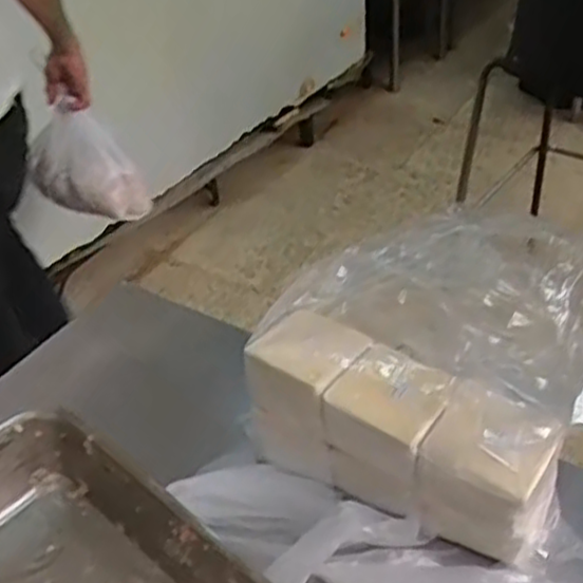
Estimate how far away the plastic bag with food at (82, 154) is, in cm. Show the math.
Opposite edges: (53, 110), (149, 211)
Real size ≈ 29.0 cm
Size in pixels = √((149 - 53)² + (211 - 110)²) = 139 px
Focal length ≈ 780 px
Distance = focal length × real size / size in pixels = 780 × 29.0 / 139 = 162.7 cm
